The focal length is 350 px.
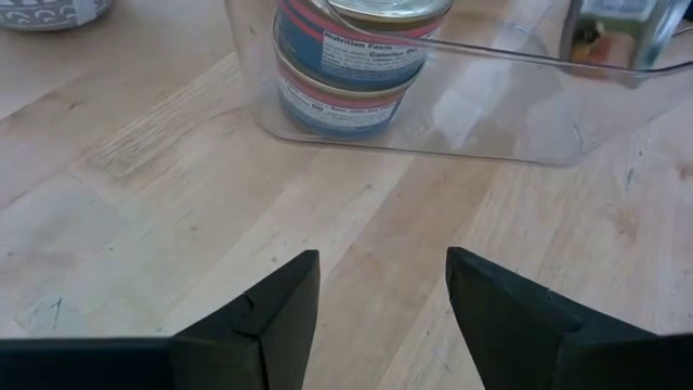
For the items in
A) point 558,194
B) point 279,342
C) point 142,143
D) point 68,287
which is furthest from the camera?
point 558,194

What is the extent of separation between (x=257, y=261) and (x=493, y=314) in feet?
0.400

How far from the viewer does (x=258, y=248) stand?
175 mm

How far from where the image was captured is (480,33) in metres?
0.292

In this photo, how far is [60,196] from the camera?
171 millimetres

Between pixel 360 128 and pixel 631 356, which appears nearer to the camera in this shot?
pixel 631 356

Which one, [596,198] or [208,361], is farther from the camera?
[596,198]

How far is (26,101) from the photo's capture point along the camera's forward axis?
19.2 cm

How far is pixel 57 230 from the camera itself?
0.163 metres

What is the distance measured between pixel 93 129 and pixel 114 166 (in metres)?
0.028

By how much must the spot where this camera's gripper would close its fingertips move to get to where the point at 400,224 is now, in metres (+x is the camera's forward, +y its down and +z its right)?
(0.085, -0.004, 0.018)

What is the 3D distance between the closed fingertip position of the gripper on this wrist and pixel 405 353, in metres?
0.077

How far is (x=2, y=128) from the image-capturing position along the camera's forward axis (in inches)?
7.18

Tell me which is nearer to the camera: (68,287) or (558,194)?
(68,287)

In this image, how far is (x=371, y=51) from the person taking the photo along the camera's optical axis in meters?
0.155

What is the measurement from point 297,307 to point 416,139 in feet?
0.543

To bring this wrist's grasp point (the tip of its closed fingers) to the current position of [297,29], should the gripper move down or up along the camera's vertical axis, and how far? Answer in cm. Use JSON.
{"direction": "up", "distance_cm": 9.4}

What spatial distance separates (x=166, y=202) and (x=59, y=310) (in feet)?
0.206

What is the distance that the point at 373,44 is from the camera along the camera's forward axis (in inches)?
6.00

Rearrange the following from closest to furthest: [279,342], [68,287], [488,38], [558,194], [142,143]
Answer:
[279,342], [68,287], [142,143], [558,194], [488,38]

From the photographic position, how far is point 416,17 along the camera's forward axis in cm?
15.0

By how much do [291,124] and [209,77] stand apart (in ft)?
0.212

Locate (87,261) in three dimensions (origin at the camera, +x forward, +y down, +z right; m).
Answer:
(0.159, 0.029, -0.120)

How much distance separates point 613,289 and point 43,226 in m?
0.298

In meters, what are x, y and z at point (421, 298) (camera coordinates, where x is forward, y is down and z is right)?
(0.177, 0.051, 0.037)

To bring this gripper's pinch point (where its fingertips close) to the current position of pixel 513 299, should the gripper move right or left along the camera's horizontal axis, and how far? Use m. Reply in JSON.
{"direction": "right", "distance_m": 0.023}

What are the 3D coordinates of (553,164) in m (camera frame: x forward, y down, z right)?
(0.235, -0.023, 0.138)
